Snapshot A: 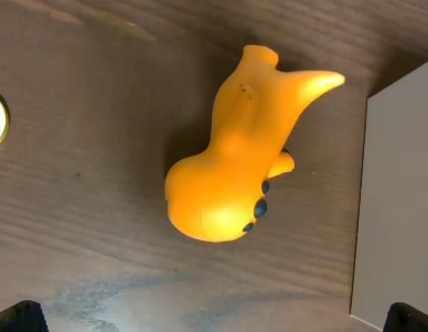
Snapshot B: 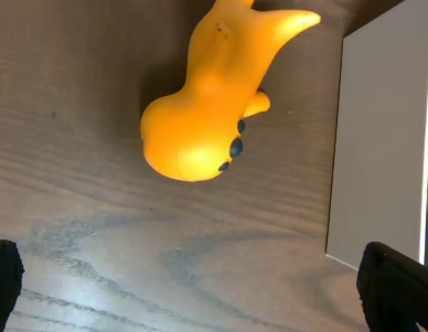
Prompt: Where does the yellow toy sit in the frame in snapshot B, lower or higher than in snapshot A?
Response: higher

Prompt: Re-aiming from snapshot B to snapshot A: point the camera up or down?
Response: up

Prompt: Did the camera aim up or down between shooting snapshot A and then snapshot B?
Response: down

